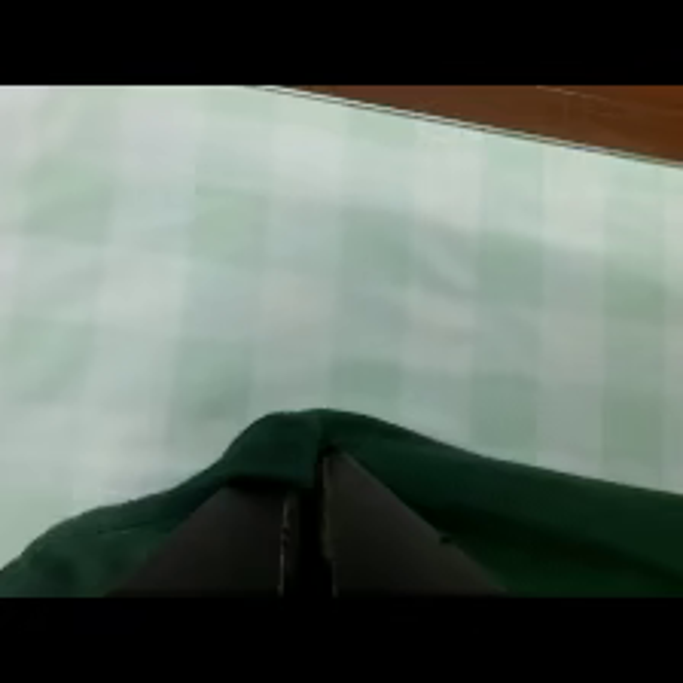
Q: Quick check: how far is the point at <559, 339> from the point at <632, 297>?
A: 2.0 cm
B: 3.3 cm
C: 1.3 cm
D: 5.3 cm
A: D
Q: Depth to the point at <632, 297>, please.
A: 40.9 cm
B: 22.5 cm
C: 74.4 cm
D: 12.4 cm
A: A
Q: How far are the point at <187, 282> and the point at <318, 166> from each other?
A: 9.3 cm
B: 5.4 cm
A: A
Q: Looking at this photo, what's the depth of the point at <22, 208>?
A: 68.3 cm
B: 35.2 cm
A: B
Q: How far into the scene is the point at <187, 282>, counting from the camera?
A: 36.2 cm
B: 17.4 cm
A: A
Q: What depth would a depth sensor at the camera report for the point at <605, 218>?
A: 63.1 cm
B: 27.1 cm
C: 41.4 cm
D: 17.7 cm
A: C
